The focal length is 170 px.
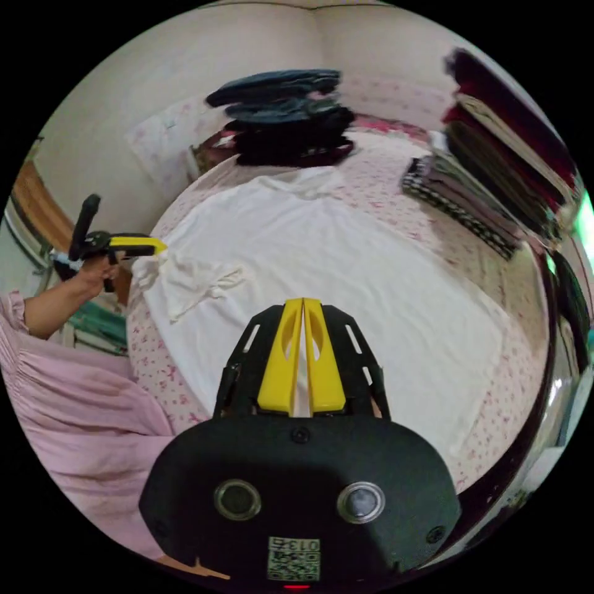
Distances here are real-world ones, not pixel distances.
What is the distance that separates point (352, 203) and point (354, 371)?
0.420 meters

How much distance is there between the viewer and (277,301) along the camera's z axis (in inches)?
11.01

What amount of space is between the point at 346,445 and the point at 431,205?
1.873 feet

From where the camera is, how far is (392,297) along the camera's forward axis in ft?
0.846

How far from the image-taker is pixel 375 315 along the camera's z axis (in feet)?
0.817

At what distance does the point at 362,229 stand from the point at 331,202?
0.375ft

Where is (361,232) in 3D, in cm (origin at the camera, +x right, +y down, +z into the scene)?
(13.4, -13.8, 32.7)

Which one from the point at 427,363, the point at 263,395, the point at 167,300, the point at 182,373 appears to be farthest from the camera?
the point at 167,300

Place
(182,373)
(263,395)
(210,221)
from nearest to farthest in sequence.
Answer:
(263,395)
(182,373)
(210,221)

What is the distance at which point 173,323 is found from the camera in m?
0.288

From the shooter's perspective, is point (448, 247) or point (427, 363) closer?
point (427, 363)

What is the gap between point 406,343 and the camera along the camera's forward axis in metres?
0.223

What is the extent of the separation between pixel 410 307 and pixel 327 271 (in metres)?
0.154

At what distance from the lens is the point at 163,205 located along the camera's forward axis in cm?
141.3

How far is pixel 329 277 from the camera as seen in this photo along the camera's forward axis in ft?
0.944

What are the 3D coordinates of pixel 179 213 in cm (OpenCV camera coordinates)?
(-40.8, -30.2, 47.8)

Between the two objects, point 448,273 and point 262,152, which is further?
point 262,152

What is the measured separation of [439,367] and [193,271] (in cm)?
49.0

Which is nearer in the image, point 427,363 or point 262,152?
point 427,363

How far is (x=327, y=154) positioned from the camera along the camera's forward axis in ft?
1.396

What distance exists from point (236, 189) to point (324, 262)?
1.343 feet

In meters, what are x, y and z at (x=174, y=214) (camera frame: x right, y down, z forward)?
(-0.430, -0.303, 0.481)

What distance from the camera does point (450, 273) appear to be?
26.3cm
